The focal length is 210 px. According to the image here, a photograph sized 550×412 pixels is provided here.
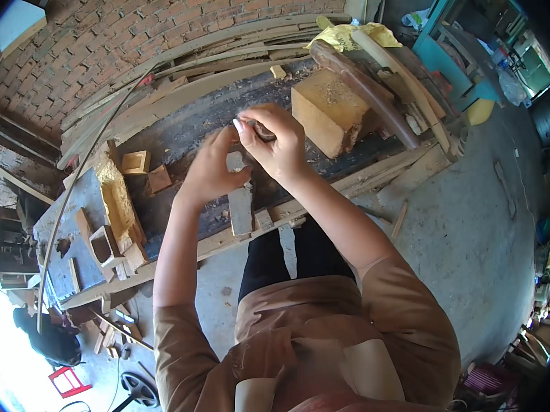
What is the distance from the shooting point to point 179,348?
0.214 metres

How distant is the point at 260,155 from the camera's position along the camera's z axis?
23.9 cm

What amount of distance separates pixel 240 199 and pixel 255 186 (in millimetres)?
45

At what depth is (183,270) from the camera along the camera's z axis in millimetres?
284

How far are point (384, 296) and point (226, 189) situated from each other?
10.44 inches

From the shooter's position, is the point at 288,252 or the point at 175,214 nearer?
the point at 175,214

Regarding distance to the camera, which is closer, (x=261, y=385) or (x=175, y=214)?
(x=261, y=385)

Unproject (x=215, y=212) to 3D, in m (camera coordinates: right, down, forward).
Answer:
(-0.143, 0.014, 0.497)

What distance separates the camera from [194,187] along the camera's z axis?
10.60 inches

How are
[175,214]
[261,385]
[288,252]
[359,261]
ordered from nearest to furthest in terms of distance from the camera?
[261,385], [175,214], [359,261], [288,252]

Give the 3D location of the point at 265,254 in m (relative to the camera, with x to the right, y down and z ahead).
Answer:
(-0.029, 0.160, 0.690)

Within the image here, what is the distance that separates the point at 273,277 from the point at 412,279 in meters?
0.416

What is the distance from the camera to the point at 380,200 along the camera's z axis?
117.8 centimetres

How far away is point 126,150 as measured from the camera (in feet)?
1.751

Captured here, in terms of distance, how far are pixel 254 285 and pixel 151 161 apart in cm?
46.5

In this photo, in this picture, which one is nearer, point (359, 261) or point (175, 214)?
point (175, 214)

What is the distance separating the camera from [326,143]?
0.465m

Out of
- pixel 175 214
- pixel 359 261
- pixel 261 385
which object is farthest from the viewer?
pixel 359 261

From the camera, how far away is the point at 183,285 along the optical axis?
0.939 ft

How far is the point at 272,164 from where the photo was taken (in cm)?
24.6

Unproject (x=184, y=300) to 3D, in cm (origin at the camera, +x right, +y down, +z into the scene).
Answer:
(-14.3, 15.3, 29.2)

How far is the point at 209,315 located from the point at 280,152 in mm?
1165

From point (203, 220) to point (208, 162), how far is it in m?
0.257
